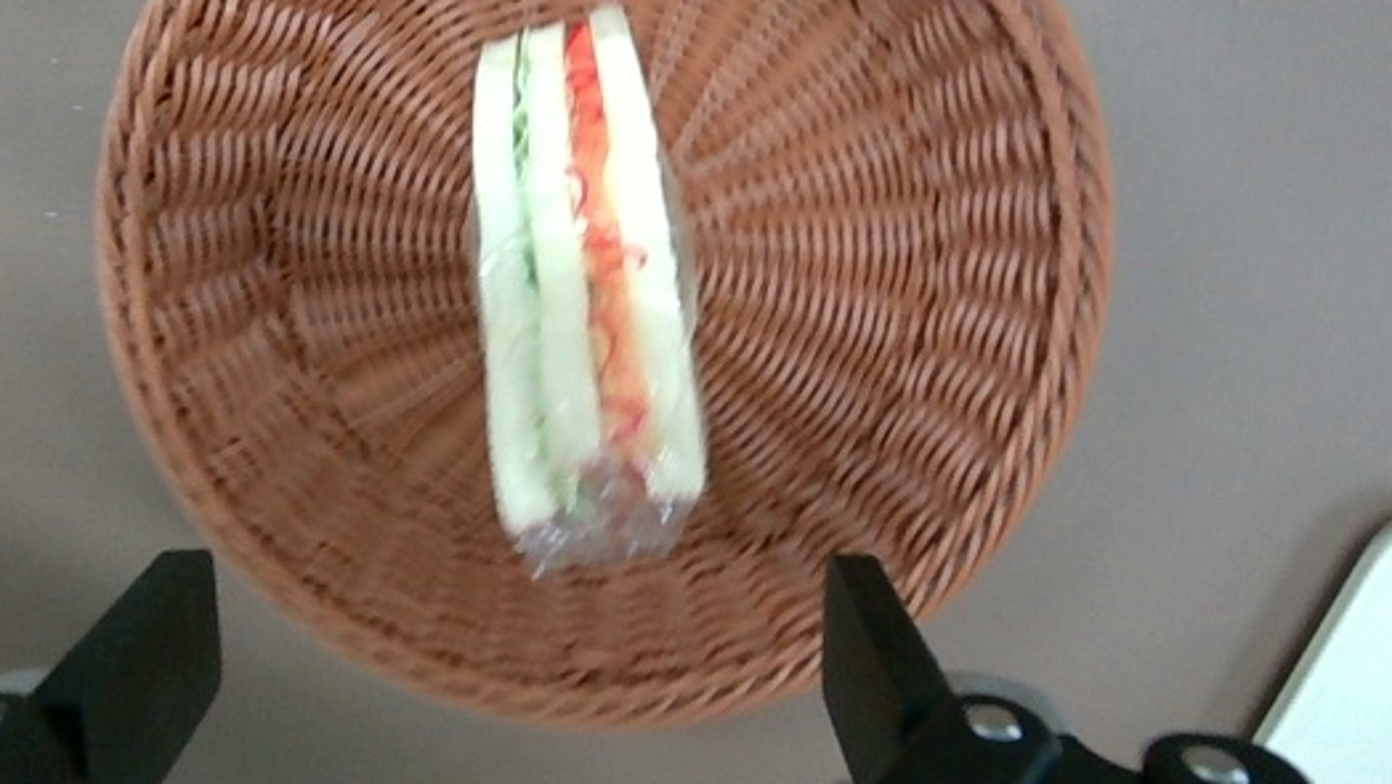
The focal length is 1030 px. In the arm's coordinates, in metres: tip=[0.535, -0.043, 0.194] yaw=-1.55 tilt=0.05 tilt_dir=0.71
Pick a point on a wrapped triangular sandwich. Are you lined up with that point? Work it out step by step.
Wrapped triangular sandwich: pixel (585, 298)
Where the gripper would land: (559, 429)
Gap right in the picture ≈ 0.006 m
Gap up in the picture ≈ 0.027 m
Picture right, in the arm's axes = (cos(yaw), sin(yaw)) = (cos(-1.55), sin(-1.55)) = (0.021, -1.000)
Picture up, in the arm's axes = (-sin(yaw), cos(yaw)) = (1.000, 0.021)
Move = gap right · picture right + gap up · picture up = 0.006 · (0.021, -1.000) + 0.027 · (1.000, 0.021) = (0.027, -0.005) m
Target = tip + move = (0.535, -0.043) + (0.027, -0.005) = (0.562, -0.048) m
Length of the move = √(0.027² + (-0.005)²) = 0.027 m
Lined up (within 0.02 m)? 0.027 ≥ 0.02, so no
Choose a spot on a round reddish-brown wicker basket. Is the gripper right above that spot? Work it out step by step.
Round reddish-brown wicker basket: pixel (280, 67)
Where the gripper would land: (559, 429)
Gap right in the picture ≈ -0.095 m
Gap up in the picture ≈ 0.086 m
Picture right, in the arm's axes = (cos(yaw), sin(yaw)) = (cos(-1.55), sin(-1.55)) = (0.021, -1.000)
Picture up, in the arm's axes = (-sin(yaw), cos(yaw)) = (1.000, 0.021)
Move = gap right · picture right + gap up · picture up = -0.095 · (0.021, -1.000) + 0.086 · (1.000, 0.021) = (0.084, 0.097) m
Target = tip + move = (0.535, -0.043) + (0.084, 0.097) = (0.619, 0.054) m
Length of the move = √(0.084² + 0.097²) = 0.128 m
Lined up (within 0.02 m)? 0.128 ≥ 0.02, so no
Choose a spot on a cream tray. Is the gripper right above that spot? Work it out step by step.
Cream tray: pixel (1380, 705)
Where the gripper would land: (559, 429)
Gap right in the picture ≈ 0.283 m
Gap up in the picture ≈ -0.144 m
Picture right, in the arm's axes = (cos(yaw), sin(yaw)) = (cos(-1.55), sin(-1.55)) = (0.021, -1.000)
Picture up, in the arm's axes = (-sin(yaw), cos(yaw)) = (1.000, 0.021)
Move = gap right · picture right + gap up · picture up = 0.283 · (0.021, -1.000) + (-0.144) · (1.000, 0.021) = (-0.138, -0.286) m
Target = tip + move = (0.535, -0.043) + (-0.138, -0.286) = (0.397, -0.329) m
Length of the move = √((-0.138)² + (-0.286)²) = 0.318 m
Lined up (within 0.02 m)? 0.318 ≥ 0.02, so no
